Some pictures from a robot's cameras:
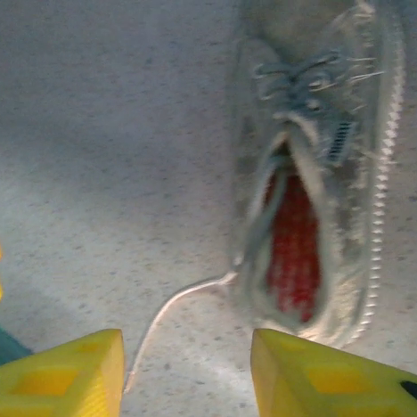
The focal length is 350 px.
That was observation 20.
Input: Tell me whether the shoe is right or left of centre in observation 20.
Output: right
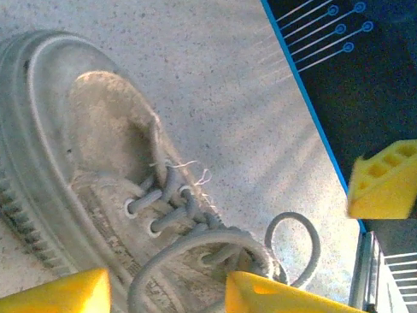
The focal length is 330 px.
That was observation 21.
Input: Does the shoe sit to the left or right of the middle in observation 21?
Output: left
